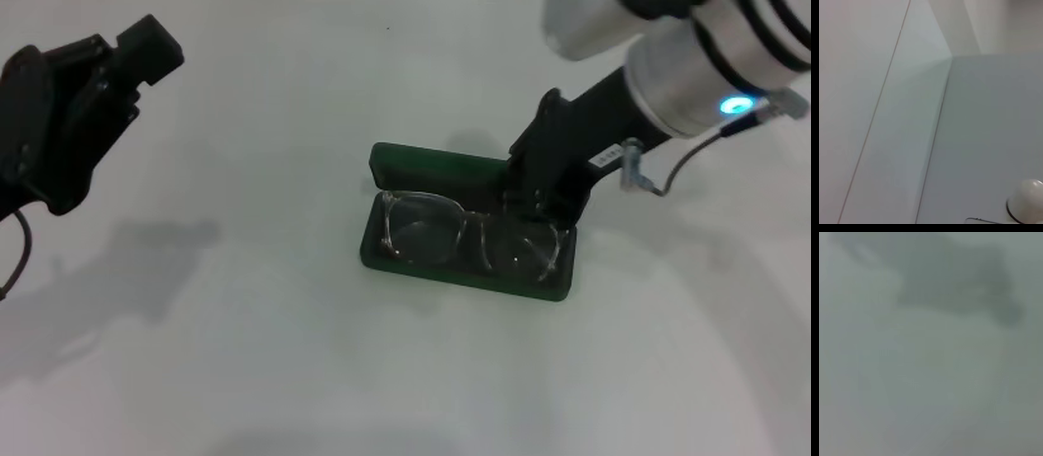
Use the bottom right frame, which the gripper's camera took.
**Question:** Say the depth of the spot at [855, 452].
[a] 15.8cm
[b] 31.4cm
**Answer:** [b]

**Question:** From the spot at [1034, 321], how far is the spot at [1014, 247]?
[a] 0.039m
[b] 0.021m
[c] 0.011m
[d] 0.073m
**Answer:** [d]

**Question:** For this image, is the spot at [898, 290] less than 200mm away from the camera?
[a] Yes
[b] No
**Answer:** [b]

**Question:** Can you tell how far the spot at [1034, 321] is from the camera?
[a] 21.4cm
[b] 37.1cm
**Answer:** [b]

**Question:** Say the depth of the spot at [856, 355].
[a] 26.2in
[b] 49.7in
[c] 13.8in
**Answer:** [c]

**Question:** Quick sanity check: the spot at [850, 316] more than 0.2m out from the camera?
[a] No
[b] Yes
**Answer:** [b]

